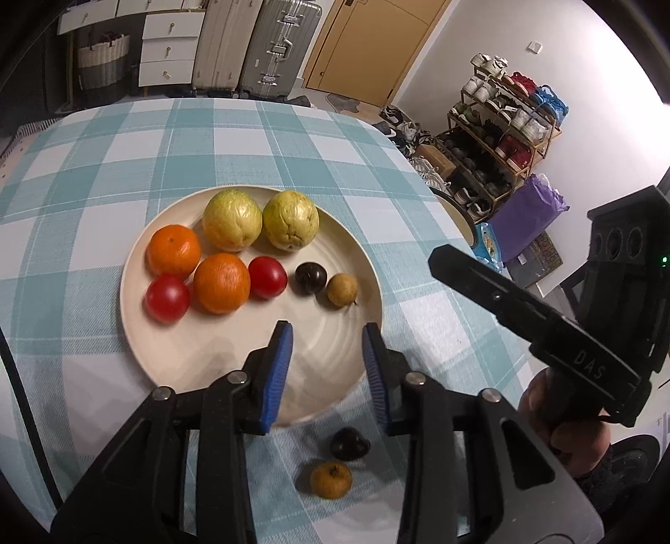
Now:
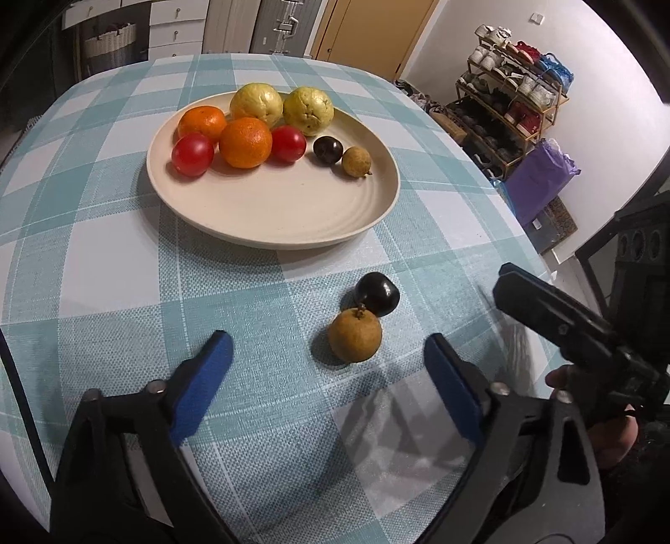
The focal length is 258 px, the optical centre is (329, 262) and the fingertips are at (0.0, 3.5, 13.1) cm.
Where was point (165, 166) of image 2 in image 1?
[141, 303]
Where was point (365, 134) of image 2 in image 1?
[352, 248]
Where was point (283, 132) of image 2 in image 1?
[262, 267]
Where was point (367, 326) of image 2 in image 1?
[340, 482]
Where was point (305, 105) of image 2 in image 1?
[286, 225]
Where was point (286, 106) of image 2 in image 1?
[265, 222]
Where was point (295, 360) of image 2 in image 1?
[283, 494]
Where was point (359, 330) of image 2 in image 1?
[333, 487]
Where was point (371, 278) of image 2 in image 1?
[345, 434]
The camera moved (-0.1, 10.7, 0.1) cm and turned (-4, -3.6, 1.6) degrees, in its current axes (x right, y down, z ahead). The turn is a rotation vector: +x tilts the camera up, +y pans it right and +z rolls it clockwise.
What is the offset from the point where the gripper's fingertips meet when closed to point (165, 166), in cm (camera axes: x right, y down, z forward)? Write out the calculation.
Same point in image 1: (141, 303)
Lens distortion: too large to triangulate
Depth ~ 17.2 cm
Right of the camera ~ -13.6 cm
Down from the camera ~ -8.0 cm
From the fingertips = (right, down, depth) - fingertips = (-13.6, -8.0, 17.2) - (0.0, 3.5, 13.1) = (-13.6, -11.5, 4.1) cm
Between the fingers? no
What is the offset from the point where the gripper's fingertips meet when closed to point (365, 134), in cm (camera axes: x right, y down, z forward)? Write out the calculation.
Same point in image 1: (352, 248)
Lens distortion: too large to triangulate
Depth ~ 25.9 cm
Right of the camera ~ 4.0 cm
Down from the camera ~ -14.2 cm
From the fingertips = (right, down, depth) - fingertips = (4.0, -14.2, 25.9) - (0.0, 3.5, 13.1) = (4.0, -17.7, 12.8) cm
Between the fingers? no
